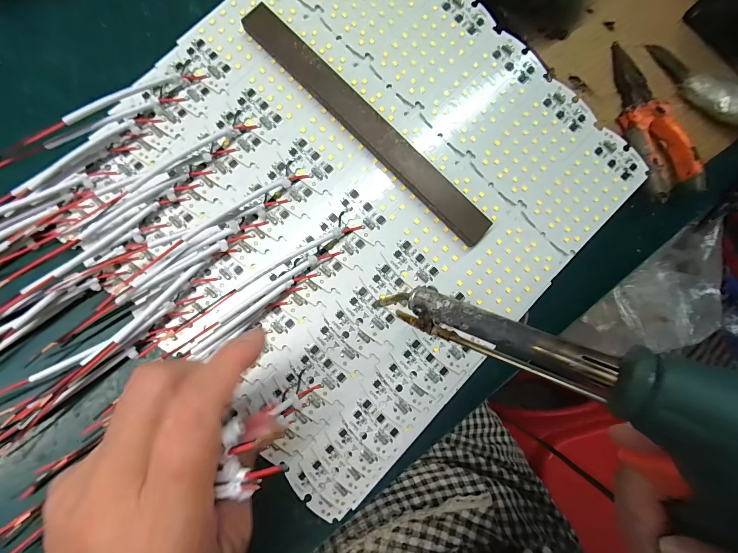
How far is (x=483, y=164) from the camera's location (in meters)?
0.235

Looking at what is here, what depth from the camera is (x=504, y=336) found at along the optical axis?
13.7 centimetres

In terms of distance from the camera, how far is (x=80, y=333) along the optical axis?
216 mm

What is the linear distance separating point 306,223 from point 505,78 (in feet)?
0.572

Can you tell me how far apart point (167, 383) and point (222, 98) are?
19.6 centimetres

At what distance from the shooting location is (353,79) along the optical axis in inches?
9.16

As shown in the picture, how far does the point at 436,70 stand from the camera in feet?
0.771

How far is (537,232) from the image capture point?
23.2 centimetres

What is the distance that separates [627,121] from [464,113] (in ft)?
0.533

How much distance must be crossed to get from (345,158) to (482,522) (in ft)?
1.054

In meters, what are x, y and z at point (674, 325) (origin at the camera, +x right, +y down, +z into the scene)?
(0.427, 0.068, 0.465)

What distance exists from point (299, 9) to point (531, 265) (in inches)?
9.56

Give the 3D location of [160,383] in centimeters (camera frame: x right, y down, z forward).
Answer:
(-7.8, 4.0, 12.3)

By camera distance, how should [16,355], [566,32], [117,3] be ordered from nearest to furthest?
[16,355], [117,3], [566,32]

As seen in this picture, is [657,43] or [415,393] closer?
[415,393]

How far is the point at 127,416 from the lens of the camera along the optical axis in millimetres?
118

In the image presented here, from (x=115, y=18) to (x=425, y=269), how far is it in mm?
306

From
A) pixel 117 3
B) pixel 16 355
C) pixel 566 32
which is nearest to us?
pixel 16 355

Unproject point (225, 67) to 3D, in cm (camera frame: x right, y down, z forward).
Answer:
(-9.9, -14.5, 23.0)

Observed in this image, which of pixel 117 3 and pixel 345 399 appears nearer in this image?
pixel 345 399

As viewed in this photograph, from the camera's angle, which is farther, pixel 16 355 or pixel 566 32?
pixel 566 32

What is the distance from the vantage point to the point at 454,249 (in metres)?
0.228

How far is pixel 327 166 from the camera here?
0.746 feet
